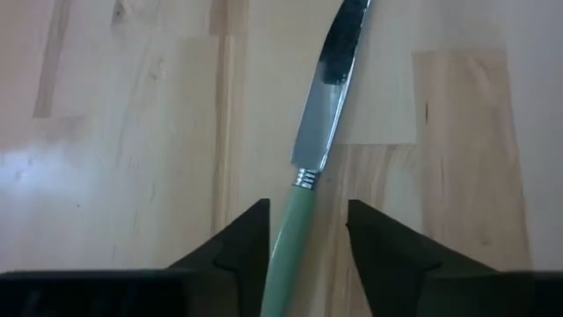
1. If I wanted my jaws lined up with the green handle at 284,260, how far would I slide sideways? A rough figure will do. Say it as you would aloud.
one centimetre left
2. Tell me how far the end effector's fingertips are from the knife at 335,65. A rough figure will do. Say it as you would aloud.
eight centimetres
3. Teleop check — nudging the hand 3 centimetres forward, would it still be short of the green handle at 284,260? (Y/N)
N
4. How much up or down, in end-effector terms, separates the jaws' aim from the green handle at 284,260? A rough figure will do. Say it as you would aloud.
three centimetres down
